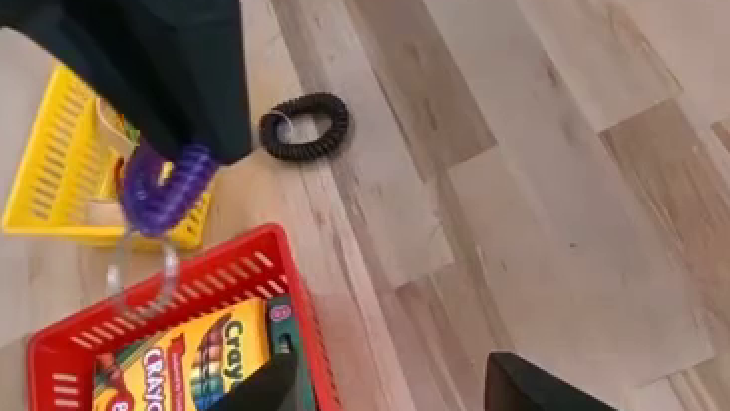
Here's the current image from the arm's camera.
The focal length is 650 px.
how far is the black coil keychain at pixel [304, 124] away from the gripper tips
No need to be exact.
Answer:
My estimate: 30 centimeters.
